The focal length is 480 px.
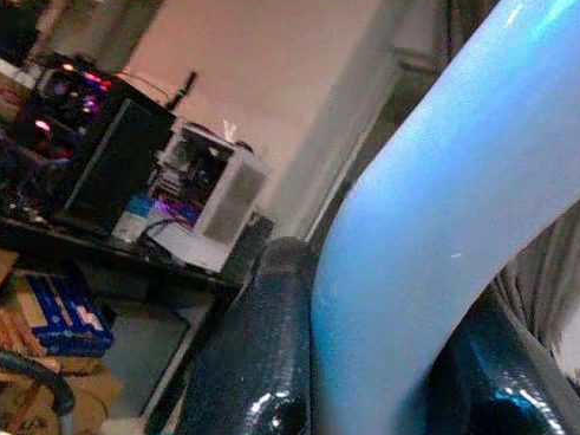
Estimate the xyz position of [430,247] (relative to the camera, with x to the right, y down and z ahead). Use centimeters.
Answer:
(1.8, 0.4, 5.9)

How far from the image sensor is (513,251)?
60 mm

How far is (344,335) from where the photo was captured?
0.07 m

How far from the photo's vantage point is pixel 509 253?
2.37 inches

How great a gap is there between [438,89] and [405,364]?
3.8 centimetres

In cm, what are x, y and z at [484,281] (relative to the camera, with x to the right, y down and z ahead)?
(2.6, 0.8, 6.1)

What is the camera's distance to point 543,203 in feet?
0.19

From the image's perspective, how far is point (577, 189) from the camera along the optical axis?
0.195ft

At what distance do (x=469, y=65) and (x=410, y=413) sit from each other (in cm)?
4.8

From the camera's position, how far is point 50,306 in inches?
47.18

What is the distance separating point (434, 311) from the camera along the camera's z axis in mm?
62

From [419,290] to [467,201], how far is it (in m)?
0.01

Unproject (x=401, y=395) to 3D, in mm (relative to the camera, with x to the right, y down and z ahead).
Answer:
(16, 25, 67)

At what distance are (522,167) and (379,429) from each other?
4.2 centimetres

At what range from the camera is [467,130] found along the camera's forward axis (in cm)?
5.7

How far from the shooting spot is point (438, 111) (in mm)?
58

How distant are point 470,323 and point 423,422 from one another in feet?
0.06
